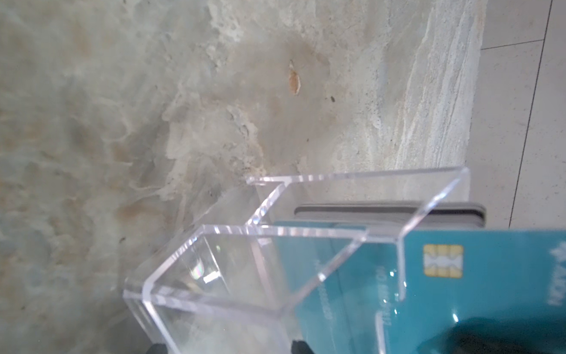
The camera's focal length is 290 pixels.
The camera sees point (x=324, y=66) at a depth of 13.9 cm.
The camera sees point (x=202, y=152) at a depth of 9.0 cm.
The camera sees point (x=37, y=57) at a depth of 5.4 cm.
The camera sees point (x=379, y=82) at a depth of 18.5 cm.
